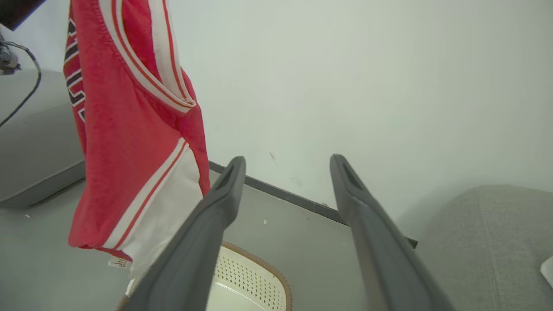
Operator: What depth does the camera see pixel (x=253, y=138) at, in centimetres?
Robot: 65.8 cm.
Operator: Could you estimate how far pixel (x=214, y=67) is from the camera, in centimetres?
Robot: 58.4 cm.
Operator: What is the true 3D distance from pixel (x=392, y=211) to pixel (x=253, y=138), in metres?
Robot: 0.425 m.
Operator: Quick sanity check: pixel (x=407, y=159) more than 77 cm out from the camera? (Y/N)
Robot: N.
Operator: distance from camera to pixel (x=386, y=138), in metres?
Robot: 0.449 m.
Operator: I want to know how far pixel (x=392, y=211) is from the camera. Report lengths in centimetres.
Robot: 52.3 cm.
